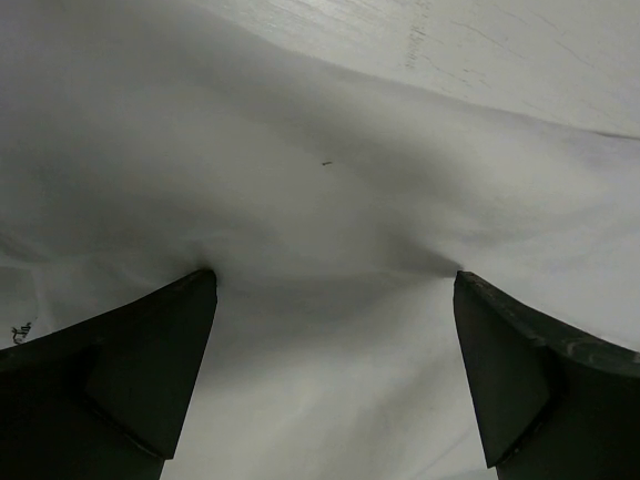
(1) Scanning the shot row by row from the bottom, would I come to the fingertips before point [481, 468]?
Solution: no
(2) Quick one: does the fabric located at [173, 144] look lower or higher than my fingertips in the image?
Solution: higher
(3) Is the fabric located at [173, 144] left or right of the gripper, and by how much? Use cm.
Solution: left by 4.4
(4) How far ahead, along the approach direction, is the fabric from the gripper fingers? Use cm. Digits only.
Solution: 1.5
